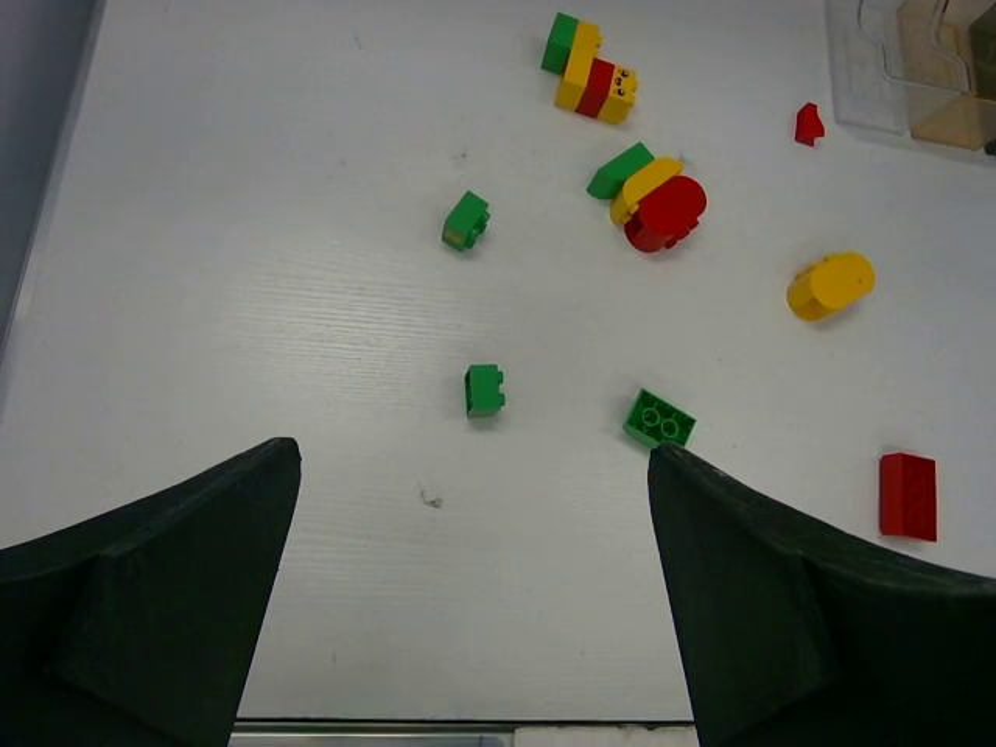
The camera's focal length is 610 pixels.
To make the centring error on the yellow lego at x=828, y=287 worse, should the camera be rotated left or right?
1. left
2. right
1. left
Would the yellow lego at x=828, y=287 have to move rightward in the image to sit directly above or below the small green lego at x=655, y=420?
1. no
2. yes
1. no
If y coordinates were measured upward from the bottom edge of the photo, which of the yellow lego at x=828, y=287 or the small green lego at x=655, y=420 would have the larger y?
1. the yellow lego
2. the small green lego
1. the yellow lego
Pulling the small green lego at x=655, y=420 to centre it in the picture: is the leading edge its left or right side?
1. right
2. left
2. left
